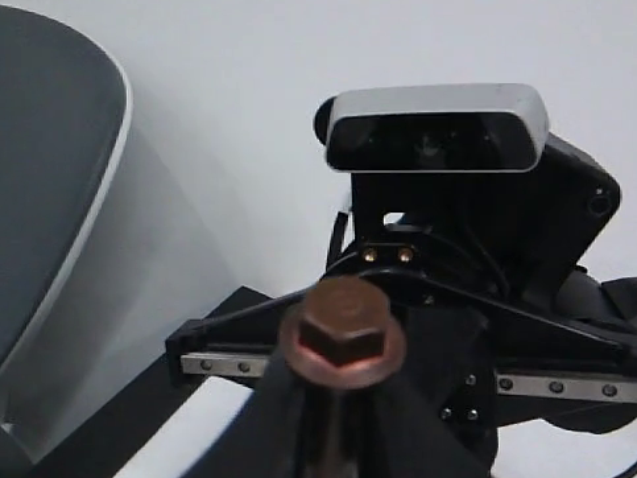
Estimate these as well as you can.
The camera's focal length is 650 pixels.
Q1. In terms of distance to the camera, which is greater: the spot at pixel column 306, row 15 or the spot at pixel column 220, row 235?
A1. The spot at pixel column 220, row 235 is further away.

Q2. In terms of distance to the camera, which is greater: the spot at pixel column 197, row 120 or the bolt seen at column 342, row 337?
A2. The spot at pixel column 197, row 120 is further away.

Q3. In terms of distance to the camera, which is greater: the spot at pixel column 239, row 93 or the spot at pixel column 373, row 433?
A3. The spot at pixel column 239, row 93 is further away.

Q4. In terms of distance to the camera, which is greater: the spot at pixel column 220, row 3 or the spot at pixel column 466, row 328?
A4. The spot at pixel column 220, row 3 is further away.

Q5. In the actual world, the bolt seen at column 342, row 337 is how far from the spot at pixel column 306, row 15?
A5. Close to 569 mm.

